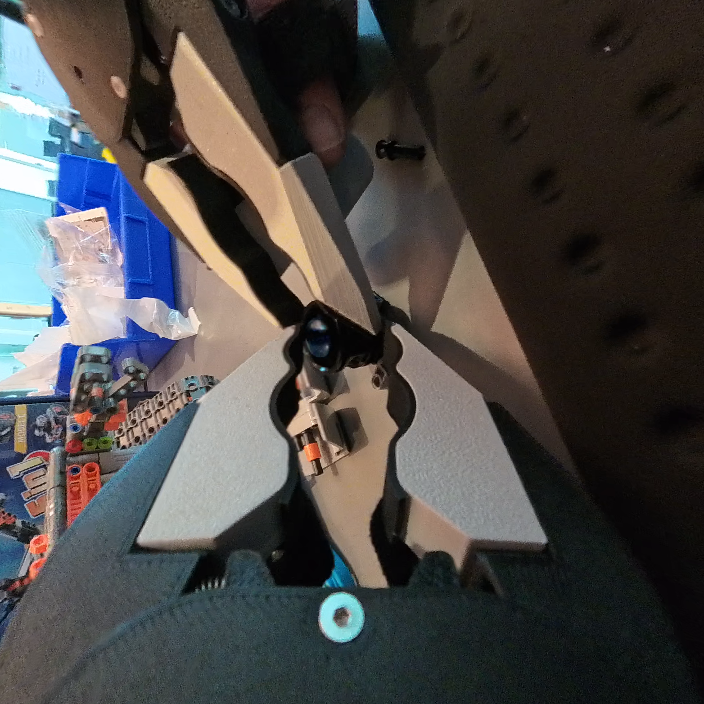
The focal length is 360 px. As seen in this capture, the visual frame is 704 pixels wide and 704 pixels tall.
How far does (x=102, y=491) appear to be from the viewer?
6.8 centimetres

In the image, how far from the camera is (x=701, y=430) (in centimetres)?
7.3

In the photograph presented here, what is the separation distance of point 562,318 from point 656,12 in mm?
66

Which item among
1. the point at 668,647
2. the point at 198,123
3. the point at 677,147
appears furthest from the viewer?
the point at 198,123

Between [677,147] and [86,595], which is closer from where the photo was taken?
[86,595]

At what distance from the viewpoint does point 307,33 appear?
108 mm

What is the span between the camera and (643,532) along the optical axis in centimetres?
7.9

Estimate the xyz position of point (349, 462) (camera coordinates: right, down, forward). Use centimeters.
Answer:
(-0.1, 5.6, 18.1)

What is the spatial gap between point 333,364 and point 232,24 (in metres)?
0.100

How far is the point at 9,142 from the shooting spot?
16.084 feet

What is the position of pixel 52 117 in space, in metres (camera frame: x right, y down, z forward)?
(-3.818, -2.967, 4.667)

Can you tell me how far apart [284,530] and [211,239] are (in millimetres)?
118

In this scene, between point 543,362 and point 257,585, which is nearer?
point 257,585

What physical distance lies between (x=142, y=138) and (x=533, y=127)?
13.0 cm

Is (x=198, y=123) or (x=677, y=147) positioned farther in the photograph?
(x=198, y=123)

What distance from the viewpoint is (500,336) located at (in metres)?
0.125

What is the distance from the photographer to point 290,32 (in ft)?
0.350

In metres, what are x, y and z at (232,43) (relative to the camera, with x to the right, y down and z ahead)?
(-0.029, -0.075, 0.092)

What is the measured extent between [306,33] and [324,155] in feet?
0.100

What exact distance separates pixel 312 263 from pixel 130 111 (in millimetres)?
82

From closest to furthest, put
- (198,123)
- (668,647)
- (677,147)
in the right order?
(668,647), (677,147), (198,123)

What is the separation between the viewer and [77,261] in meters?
0.323

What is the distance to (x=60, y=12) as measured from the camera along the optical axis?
0.372ft
